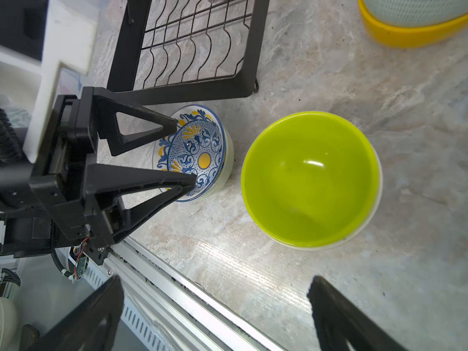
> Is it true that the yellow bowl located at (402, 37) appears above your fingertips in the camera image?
yes
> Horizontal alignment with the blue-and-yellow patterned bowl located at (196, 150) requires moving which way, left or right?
left
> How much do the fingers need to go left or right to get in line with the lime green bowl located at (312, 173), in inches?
right 4.1 in
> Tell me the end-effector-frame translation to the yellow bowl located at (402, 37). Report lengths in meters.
right 0.174 m; up 0.112 m; forward 0.161 m
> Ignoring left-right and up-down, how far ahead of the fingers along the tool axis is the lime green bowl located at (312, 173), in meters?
around 0.136 m
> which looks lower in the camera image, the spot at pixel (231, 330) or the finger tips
the spot at pixel (231, 330)
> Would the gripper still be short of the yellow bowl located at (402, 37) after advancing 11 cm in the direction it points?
yes
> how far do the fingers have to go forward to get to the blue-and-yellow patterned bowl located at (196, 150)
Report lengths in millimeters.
around 231 mm
